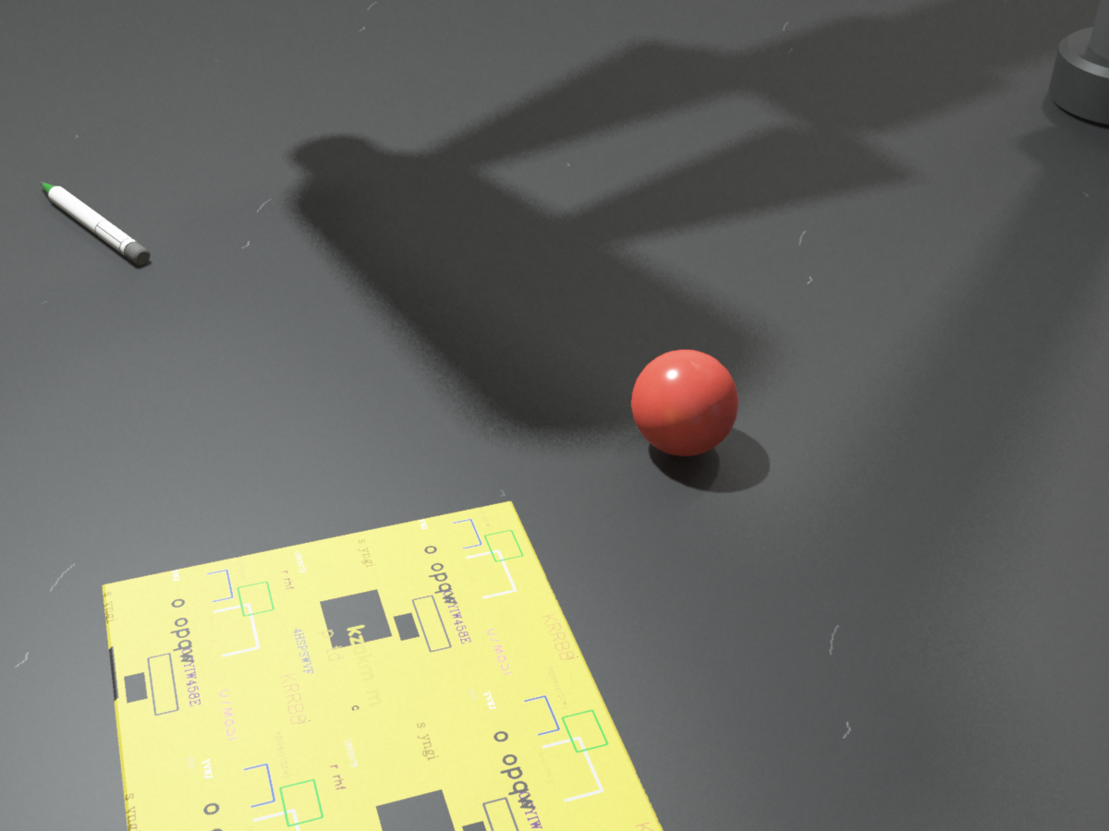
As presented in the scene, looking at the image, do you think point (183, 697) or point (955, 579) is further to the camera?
point (955, 579)

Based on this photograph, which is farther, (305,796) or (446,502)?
(446,502)

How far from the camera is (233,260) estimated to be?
688 millimetres

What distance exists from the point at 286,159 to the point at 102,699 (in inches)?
15.27

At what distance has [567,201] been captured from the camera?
73.9 cm

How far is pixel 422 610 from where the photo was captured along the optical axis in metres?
0.363

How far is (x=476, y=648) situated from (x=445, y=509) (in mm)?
194

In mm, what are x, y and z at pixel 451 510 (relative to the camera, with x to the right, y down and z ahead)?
(-40, 37, 544)

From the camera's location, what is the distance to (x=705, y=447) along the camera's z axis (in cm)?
55.5

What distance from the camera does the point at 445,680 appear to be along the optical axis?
0.344 metres

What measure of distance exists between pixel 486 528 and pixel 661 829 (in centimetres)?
10.7

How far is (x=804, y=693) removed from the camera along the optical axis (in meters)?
0.472

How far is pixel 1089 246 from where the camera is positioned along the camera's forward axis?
2.324 ft

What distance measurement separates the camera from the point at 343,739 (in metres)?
0.329

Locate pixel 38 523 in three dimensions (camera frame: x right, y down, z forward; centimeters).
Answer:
(-19.7, 4.1, 53.5)

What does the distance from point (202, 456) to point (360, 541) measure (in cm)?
20.6

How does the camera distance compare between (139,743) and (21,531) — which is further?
(21,531)
